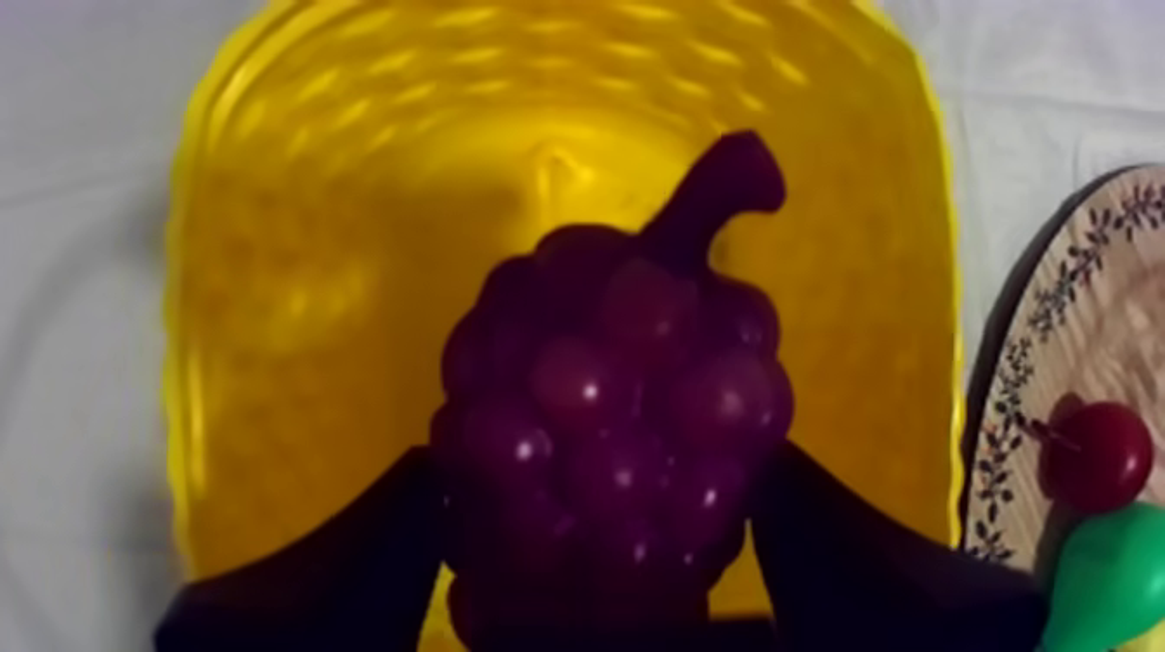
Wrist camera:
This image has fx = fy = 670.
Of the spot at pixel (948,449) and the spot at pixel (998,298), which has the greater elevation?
The spot at pixel (948,449) is higher.
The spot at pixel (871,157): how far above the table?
It's 8.7 cm up.
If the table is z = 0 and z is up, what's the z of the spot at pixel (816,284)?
Its height is 5.0 cm.
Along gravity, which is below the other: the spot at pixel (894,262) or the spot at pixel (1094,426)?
It's the spot at pixel (1094,426).
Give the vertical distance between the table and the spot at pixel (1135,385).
It's 0.0 cm up.
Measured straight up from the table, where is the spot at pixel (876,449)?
It's 7.8 cm up.
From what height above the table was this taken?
It's 25.3 cm up.
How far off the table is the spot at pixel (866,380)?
It's 7.3 cm up.
